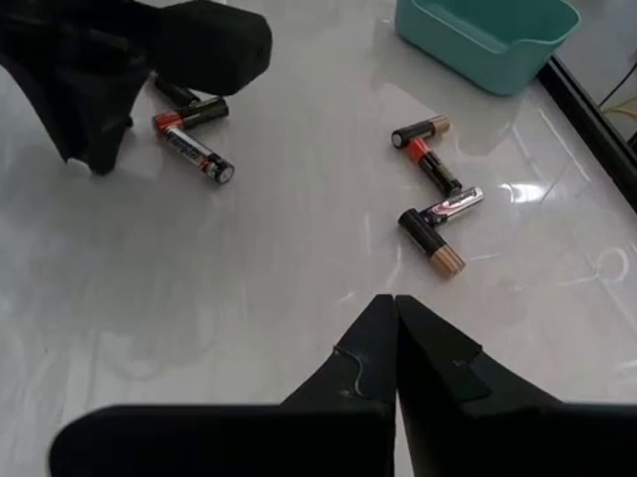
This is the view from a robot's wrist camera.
- Shift the hand to face the teal plastic bin at (493, 54): how much over and up or down, in m? A rough figure will do. Positive means right and up.
= [0.11, 0.08]
- Is the battery at (194, 151) at a distance of less than 0.1 m from the tips of the gripper fingers?
= nope
- Along the approach direction, how far is the teal plastic bin at (493, 54) past the fingertips, in m? A rough figure will do.
= 0.29
